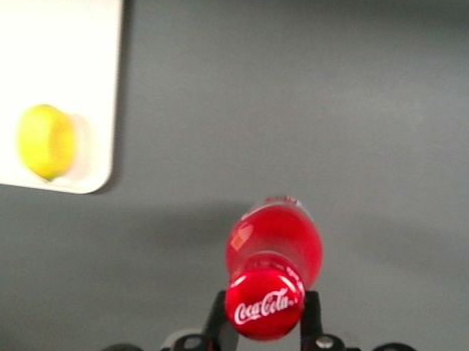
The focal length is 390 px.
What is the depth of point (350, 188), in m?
0.453
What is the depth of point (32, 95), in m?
0.447
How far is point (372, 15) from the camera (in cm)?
42.9
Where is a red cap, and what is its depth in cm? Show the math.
Pixel: (266, 295)
Opposite edges: (225, 303), (304, 303)
Span in the image = 304 - 225 = 79 px
Real span: about 2.6 cm
Depth = focal length * real span / span in the image = 390 * 2.6 / 79 = 12.8 cm
